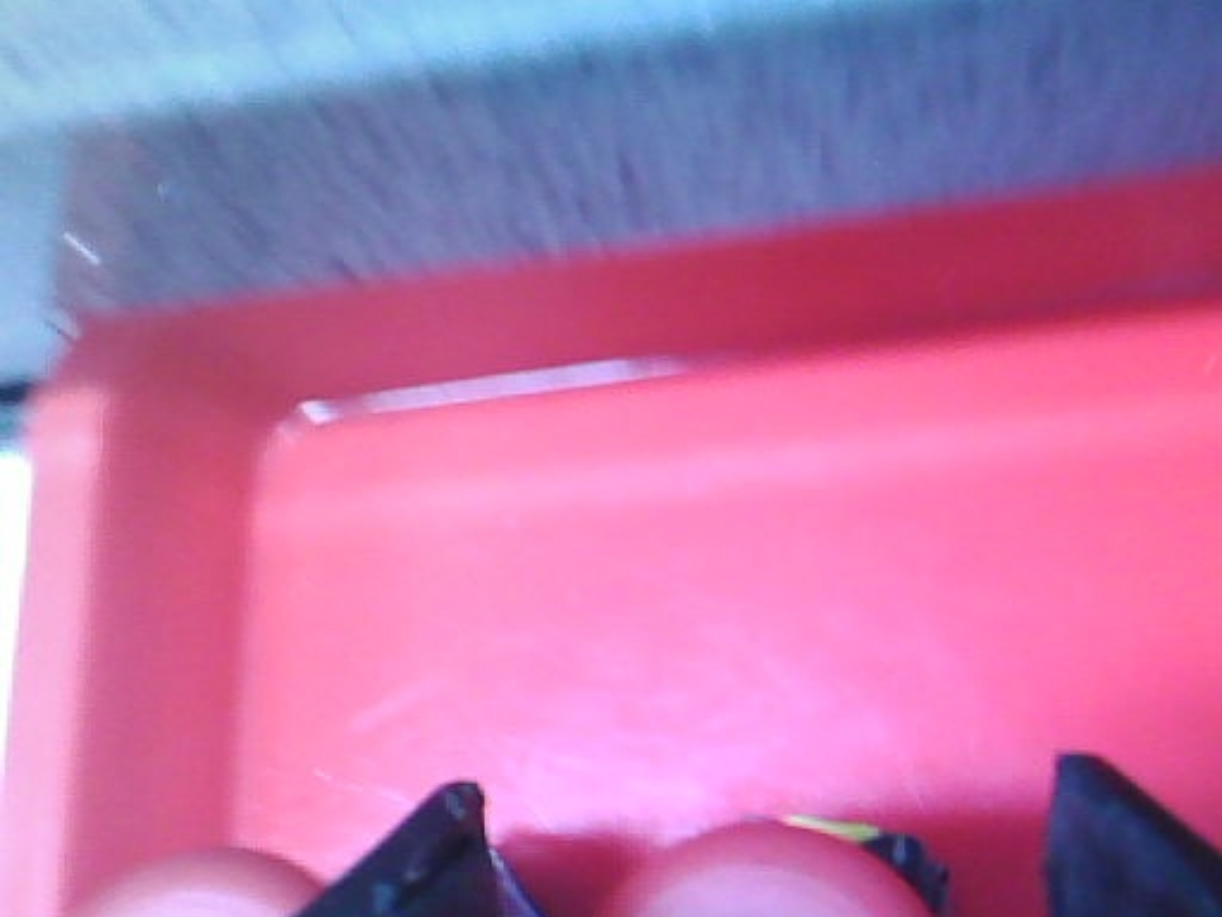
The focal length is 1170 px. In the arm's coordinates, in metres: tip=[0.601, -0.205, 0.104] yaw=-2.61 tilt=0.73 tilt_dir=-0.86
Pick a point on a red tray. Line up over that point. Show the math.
Red tray: pixel (920, 540)
Spot straight below the gripper: (785, 861)
Error right in the picture ≈ 0.014 m
Error up in the picture ≈ 0.058 m
Picture right, in the arm's axes = (cos(yaw), sin(yaw)) = (cos(-2.61), sin(-2.61)) = (-0.862, -0.507)
Picture up, in the arm's axes = (-sin(yaw), cos(yaw)) = (0.507, -0.862)
Move = error right × picture right + error up × picture up = 0.014 × (-0.862, -0.507) + 0.058 × (0.507, -0.862) = (0.017, -0.057) m
Target = tip + move = (0.601, -0.205) + (0.017, -0.057) = (0.618, -0.262) m
Distance to move = √(0.017² + (-0.057)²) = 0.059 m
Lined up before the move (within 0.02 m)? 0.059 ≥ 0.02, so no
